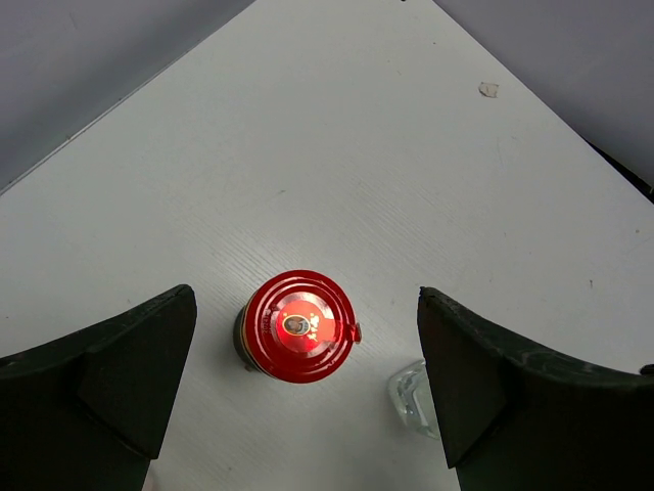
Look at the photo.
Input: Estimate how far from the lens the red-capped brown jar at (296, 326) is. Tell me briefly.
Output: Approximately 231mm.
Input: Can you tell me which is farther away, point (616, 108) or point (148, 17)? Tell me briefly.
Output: That would be point (616, 108).
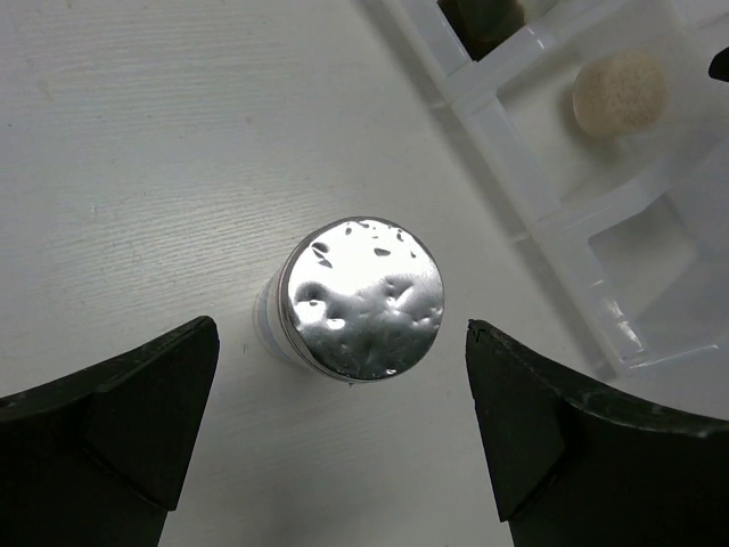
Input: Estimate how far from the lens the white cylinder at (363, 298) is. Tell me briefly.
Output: Approximately 151mm.
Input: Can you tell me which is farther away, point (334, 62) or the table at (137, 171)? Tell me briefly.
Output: That would be point (334, 62).
